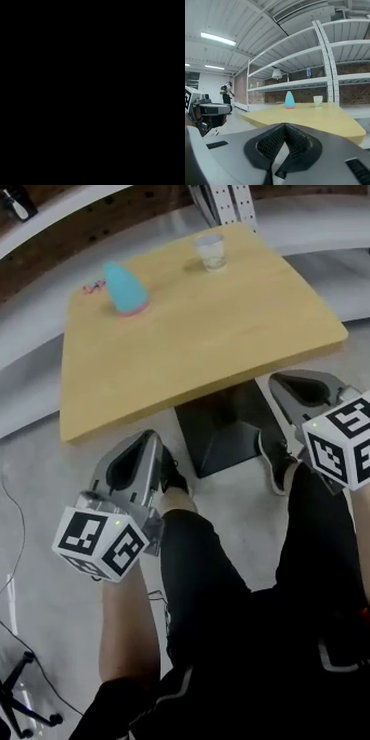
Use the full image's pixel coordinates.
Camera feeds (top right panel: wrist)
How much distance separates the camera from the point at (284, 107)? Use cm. Close to 57 centimetres.
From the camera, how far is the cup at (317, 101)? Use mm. The camera is 407 millimetres from the cup at (317, 101).
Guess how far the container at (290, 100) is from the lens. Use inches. It's 20 inches away.
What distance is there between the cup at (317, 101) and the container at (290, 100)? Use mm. Straight line: 209 millimetres.
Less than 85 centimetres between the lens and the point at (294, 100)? nope
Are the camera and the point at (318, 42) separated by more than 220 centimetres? nope
